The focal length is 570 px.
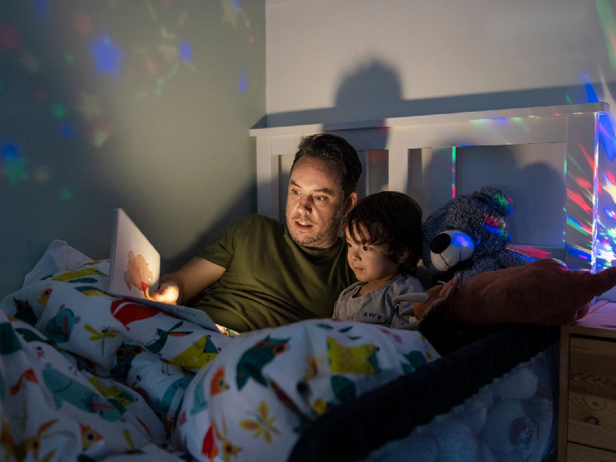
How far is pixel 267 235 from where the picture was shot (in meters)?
1.79

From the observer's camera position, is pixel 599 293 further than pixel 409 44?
No

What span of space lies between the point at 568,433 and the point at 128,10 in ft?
5.55

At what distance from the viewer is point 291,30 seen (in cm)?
221

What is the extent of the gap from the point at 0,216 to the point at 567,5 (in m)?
1.67

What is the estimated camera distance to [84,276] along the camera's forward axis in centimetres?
133

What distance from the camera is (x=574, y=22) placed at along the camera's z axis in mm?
1625

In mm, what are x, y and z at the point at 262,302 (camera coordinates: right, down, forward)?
(-130, 207, 1687)

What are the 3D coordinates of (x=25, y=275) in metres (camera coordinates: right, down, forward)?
(-0.75, 0.12, 1.58)

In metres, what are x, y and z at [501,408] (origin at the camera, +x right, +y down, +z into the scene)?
(0.36, 0.33, 1.03)

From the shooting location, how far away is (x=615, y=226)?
5.22 ft

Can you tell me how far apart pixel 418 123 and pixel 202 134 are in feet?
2.50

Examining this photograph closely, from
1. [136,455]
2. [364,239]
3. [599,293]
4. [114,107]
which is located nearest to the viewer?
[136,455]

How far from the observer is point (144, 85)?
73.4 inches

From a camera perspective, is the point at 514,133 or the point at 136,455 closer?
the point at 136,455

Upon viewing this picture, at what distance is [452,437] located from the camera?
845 millimetres

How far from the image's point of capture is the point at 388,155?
1.99 metres

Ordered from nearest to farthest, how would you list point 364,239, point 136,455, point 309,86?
point 136,455 → point 364,239 → point 309,86

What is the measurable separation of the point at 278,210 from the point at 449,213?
0.87 metres

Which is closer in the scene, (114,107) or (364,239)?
(364,239)

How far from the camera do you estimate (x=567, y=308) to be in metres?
1.09

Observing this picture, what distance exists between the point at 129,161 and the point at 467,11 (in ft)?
3.84

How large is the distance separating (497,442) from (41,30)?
150cm
